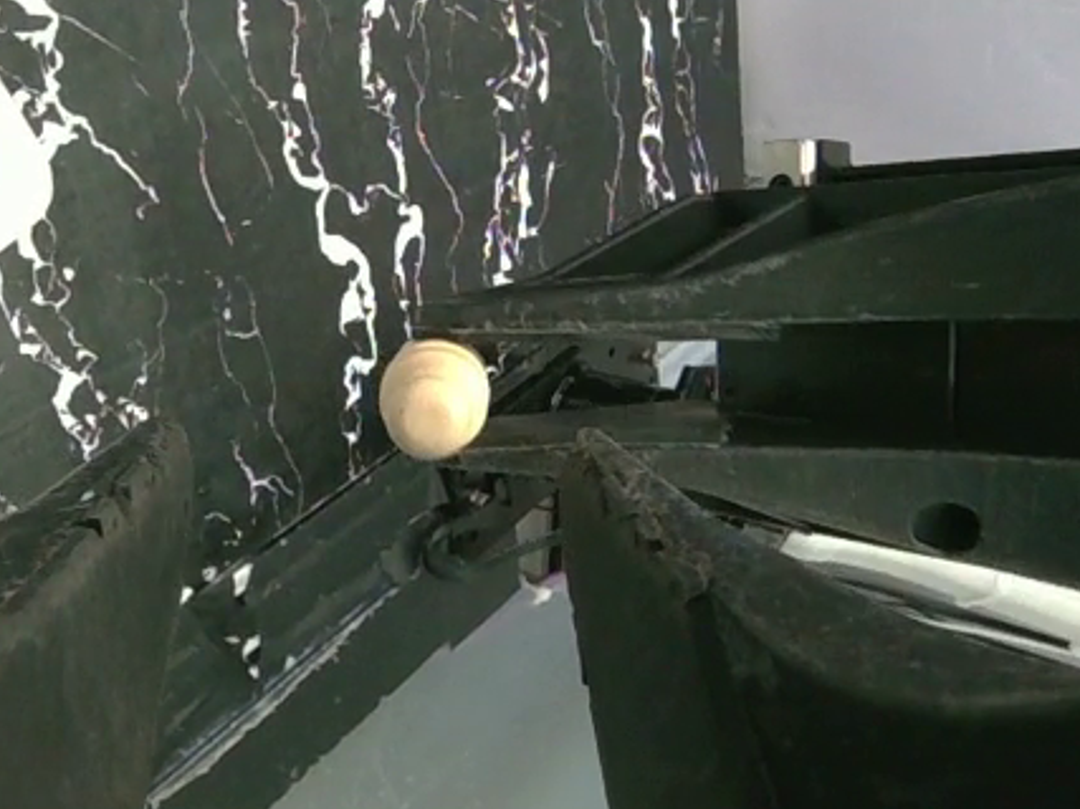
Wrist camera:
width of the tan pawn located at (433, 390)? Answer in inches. around 0.6 inches
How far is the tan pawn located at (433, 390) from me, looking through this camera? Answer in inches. around 6.3 inches
